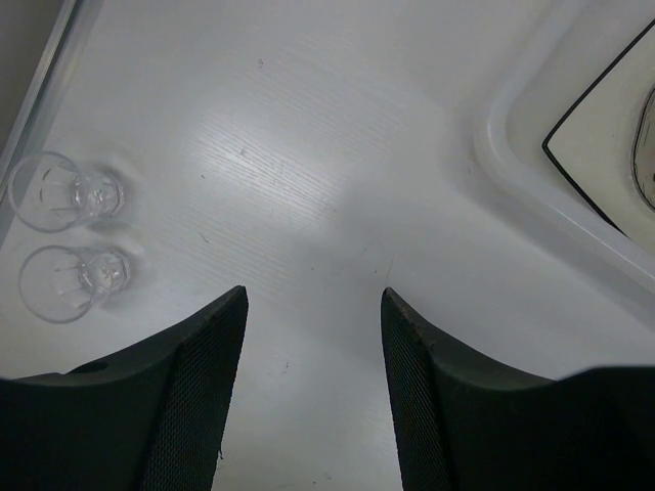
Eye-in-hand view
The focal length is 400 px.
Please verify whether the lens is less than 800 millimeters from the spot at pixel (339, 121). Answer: Yes.
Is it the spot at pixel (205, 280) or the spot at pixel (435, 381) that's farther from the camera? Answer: spot at pixel (205, 280)
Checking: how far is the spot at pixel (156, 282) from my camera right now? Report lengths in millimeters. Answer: 386
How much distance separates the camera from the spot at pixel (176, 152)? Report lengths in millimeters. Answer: 374
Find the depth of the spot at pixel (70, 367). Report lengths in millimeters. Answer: 397
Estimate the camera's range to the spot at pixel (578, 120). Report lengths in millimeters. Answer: 357
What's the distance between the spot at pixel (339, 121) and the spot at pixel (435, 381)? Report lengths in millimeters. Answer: 326
